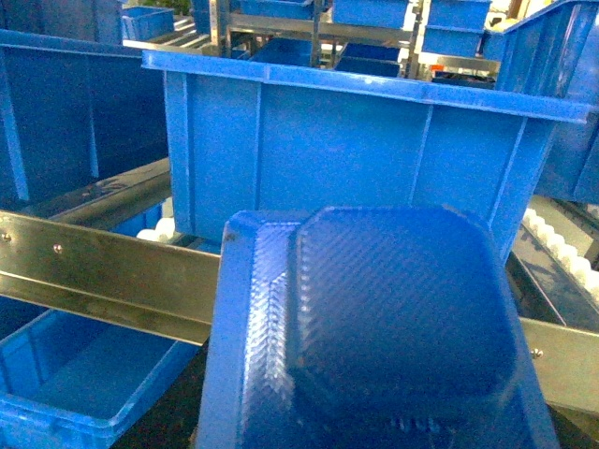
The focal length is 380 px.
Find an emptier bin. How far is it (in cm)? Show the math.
Location: (255, 142)
Edge pixels: (170, 144), (534, 184)
Size in pixels = sqrt((534 - 170)^2 + (184 - 144)^2) = 366 px
Actual size: about 31.0 cm
Distance from the camera = focal length * actual size / size in pixels = 380 * 31.0 / 366 = 32.2 cm
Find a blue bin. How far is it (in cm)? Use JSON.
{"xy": [84, 121], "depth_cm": 42.5}
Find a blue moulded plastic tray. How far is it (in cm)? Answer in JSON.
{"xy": [277, 308], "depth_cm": 7.4}
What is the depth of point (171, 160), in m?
0.349
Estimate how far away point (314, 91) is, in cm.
29.7
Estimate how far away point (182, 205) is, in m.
0.366
